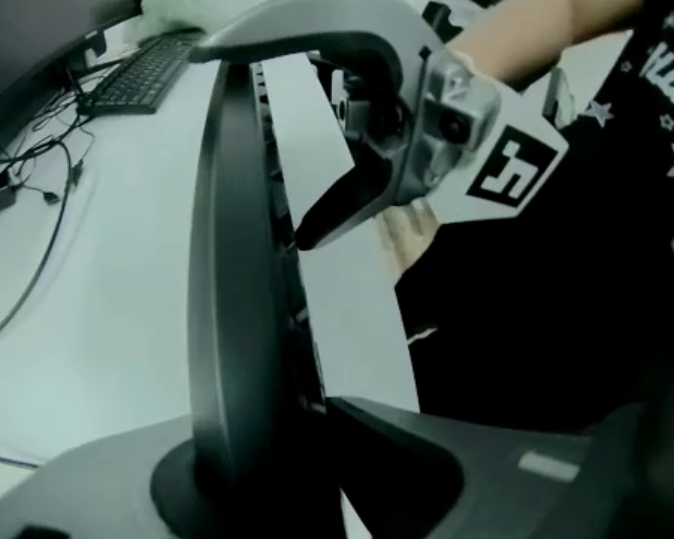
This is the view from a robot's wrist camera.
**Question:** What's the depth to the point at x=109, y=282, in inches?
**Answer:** 5.2 inches

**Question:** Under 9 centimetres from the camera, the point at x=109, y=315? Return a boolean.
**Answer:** False

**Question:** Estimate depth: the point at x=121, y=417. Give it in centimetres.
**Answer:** 9.5 centimetres

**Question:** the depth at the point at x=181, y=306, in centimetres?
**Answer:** 14.7 centimetres

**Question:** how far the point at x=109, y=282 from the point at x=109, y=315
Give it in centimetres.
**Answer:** 3.0 centimetres

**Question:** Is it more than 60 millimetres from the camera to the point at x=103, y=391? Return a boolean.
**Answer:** True

